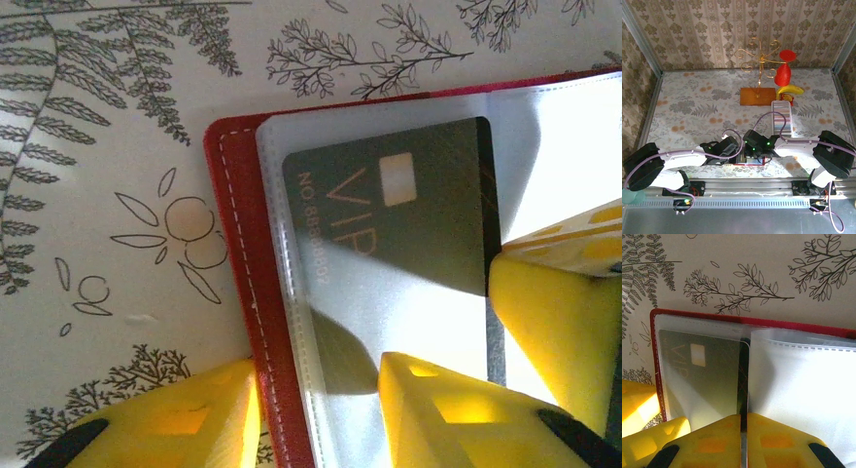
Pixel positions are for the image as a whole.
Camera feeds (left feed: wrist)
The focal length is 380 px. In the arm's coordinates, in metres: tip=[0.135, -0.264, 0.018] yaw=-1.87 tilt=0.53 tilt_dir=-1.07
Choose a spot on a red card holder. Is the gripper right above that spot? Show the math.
Red card holder: pixel (238, 244)
Going straight down, the gripper lands at: (321, 373)
Gap right in the picture ≈ -0.020 m
Gap up in the picture ≈ 0.034 m
Picture right, in the arm's axes = (cos(yaw), sin(yaw)) = (cos(-1.87), sin(-1.87)) = (-0.295, -0.956)
Picture up, in the arm's axes = (-sin(yaw), cos(yaw)) = (0.956, -0.295)
Move = gap right · picture right + gap up · picture up = -0.020 · (-0.295, -0.956) + 0.034 · (0.956, -0.295) = (0.038, 0.009) m
Goal = tip + move = (0.135, -0.264) + (0.038, 0.009) = (0.173, -0.255) m
Distance to move = √(0.038² + 0.009²) = 0.039 m
Lined up (within 0.02 m)? 0.039 ≥ 0.02, so no
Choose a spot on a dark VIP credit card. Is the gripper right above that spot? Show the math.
Dark VIP credit card: pixel (418, 210)
Going straight down, the gripper lands at: (321, 373)
Gap right in the picture ≈ 0.022 m
Gap up in the picture ≈ 0.040 m
Picture right, in the arm's axes = (cos(yaw), sin(yaw)) = (cos(-1.87), sin(-1.87)) = (-0.295, -0.956)
Picture up, in the arm's axes = (-sin(yaw), cos(yaw)) = (0.956, -0.295)
Move = gap right · picture right + gap up · picture up = 0.022 · (-0.295, -0.956) + 0.040 · (0.956, -0.295) = (0.032, -0.033) m
Goal = tip + move = (0.135, -0.264) + (0.032, -0.033) = (0.167, -0.297) m
Distance to move = √(0.032² + (-0.033)²) = 0.046 m
Lined up (within 0.02 m)? 0.046 ≥ 0.02, so no
